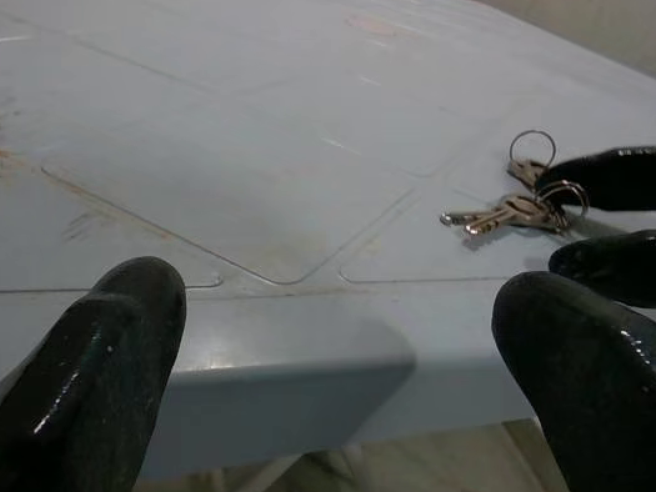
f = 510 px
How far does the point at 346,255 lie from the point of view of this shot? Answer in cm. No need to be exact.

17 centimetres.

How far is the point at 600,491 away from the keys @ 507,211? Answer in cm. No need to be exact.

16 centimetres.

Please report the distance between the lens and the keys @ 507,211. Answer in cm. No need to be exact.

22 centimetres.

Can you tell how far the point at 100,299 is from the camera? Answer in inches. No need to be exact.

3 inches.

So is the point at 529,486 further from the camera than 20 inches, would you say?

Yes.

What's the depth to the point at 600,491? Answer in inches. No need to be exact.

3 inches.

